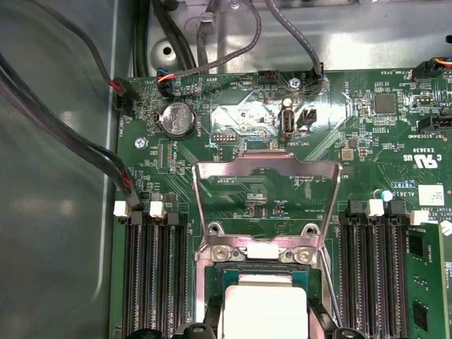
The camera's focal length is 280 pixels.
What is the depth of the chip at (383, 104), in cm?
15.4
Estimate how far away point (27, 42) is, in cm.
10.8
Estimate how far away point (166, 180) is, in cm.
17.1
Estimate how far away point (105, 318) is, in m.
0.164
